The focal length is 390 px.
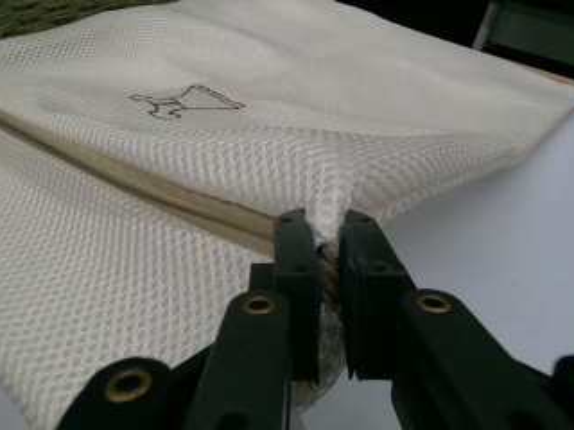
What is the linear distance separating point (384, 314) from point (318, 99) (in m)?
0.253

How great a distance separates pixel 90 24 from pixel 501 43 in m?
1.675

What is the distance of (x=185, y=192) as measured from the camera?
16.9cm

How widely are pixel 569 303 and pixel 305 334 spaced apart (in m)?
0.181

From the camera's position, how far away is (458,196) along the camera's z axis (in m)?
0.241

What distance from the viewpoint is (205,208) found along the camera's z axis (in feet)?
0.538

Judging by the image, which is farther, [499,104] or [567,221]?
[499,104]

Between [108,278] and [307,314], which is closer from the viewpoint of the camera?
[307,314]

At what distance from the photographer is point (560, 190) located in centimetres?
25.1

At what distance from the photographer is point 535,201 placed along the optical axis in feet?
0.796

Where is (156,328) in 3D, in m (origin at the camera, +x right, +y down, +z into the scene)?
(-0.042, 0.037, 0.127)

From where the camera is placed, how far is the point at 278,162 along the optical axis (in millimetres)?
143

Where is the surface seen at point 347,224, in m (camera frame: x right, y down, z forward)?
(0.015, 0.003, 0.100)

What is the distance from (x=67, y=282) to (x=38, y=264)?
0.021m

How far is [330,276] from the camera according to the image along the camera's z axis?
0.323ft

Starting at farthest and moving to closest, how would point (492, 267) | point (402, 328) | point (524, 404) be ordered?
point (492, 267) → point (402, 328) → point (524, 404)

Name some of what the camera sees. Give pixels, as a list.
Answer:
- zipper tape (133, 185)

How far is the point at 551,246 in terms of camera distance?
218 mm
